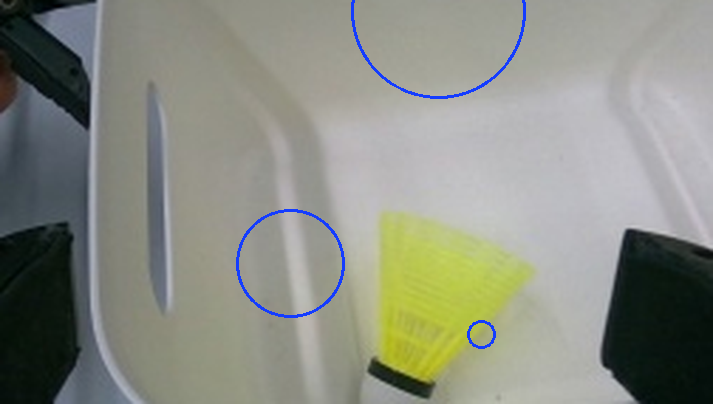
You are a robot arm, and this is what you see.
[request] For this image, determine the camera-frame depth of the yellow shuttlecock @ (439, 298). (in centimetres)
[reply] Around 26.2 cm.
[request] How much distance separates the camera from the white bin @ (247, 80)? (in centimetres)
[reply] Its depth is about 28.2 cm.
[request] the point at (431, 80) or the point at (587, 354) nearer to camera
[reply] The point at (587, 354), by the look of it.
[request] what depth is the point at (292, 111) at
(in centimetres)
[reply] It's 30.8 cm away.
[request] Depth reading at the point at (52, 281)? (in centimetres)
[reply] About 8.4 cm.
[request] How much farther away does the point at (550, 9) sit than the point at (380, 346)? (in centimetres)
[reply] About 4.6 cm.
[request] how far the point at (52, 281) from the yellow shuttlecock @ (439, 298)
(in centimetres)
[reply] Approximately 19.7 cm.
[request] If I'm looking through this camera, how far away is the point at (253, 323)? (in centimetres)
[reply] Roughly 27.0 cm from the viewpoint.
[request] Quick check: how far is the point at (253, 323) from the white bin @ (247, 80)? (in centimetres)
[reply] Somewhere around 11.1 cm.
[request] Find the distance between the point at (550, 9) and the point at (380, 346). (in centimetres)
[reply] Roughly 17.2 cm in a straight line.
